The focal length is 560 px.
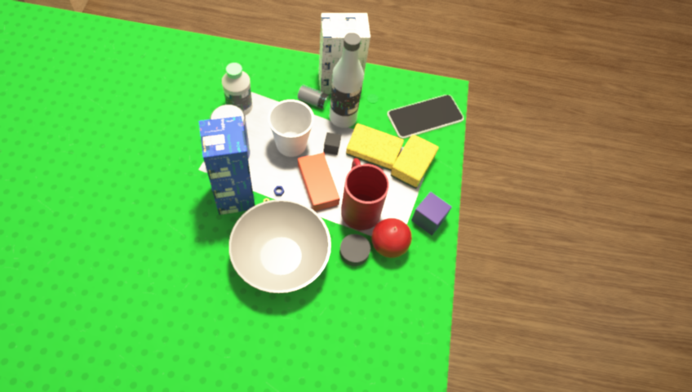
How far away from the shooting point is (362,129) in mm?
1146

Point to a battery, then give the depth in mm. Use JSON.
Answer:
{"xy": [312, 96], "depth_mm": 1173}

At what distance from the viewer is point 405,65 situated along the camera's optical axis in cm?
222.1

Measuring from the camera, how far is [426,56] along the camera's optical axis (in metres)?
2.252

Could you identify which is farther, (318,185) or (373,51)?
(373,51)

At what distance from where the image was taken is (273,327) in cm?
96.5

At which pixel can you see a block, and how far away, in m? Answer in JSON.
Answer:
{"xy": [318, 181], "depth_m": 1.078}

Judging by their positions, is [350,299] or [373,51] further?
[373,51]

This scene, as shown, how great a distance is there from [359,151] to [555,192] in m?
1.134

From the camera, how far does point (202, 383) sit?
35.91 inches

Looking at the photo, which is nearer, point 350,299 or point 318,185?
point 350,299

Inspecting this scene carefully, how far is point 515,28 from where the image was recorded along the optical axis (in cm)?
236.6

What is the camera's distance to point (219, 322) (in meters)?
0.962

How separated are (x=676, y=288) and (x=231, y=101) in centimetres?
159.2

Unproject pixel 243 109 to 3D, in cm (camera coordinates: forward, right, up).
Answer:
(115.3, -21.3, 17.9)

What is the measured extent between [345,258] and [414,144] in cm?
28.2

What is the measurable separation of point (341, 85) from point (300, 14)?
4.521ft

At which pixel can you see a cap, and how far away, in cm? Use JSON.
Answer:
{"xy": [354, 250], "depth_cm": 102.2}

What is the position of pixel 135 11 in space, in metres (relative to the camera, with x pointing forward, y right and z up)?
(2.252, -0.856, 0.750)

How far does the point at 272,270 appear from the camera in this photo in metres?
1.009

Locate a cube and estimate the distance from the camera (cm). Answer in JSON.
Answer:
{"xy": [431, 213], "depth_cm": 103.7}
